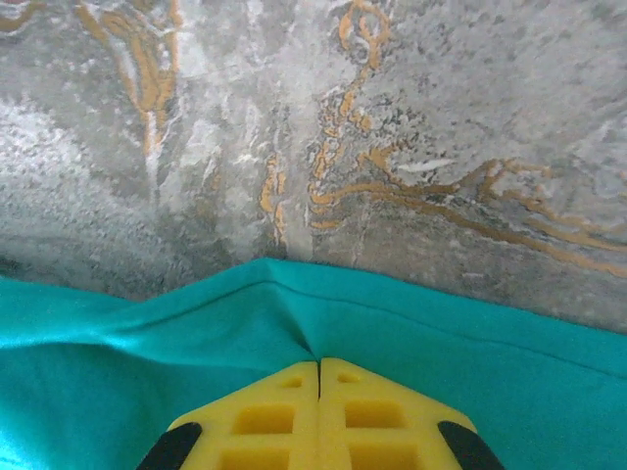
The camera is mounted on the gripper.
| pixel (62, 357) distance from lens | 109 mm |
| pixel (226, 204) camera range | 92 mm |
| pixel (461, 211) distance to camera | 78 mm |
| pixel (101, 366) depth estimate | 108 mm |
